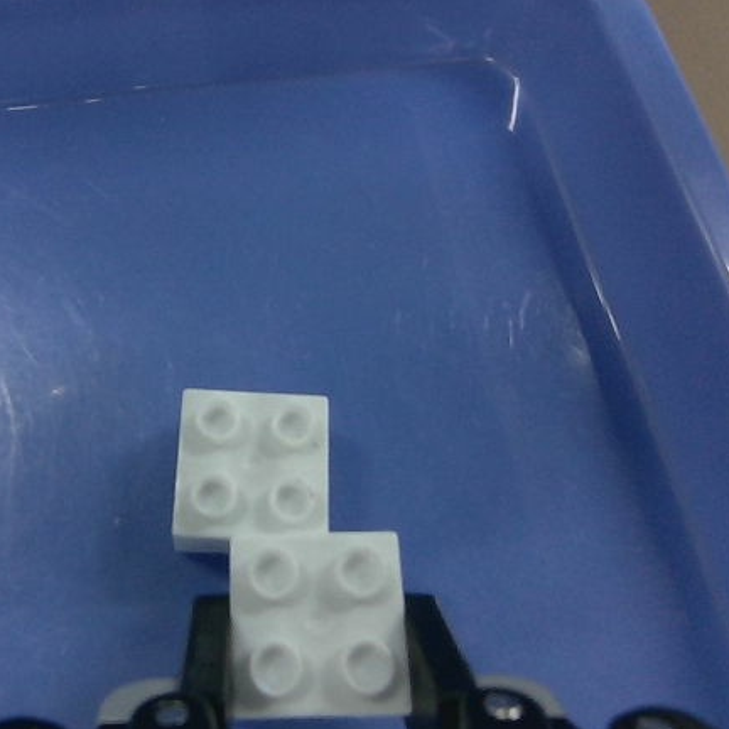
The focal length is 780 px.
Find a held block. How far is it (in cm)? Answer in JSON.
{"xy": [316, 621], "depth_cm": 14.4}
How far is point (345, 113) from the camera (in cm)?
23.0
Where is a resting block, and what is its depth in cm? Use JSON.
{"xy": [250, 476], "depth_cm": 16.6}
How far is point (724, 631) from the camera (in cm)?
17.4
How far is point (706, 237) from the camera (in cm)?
17.9
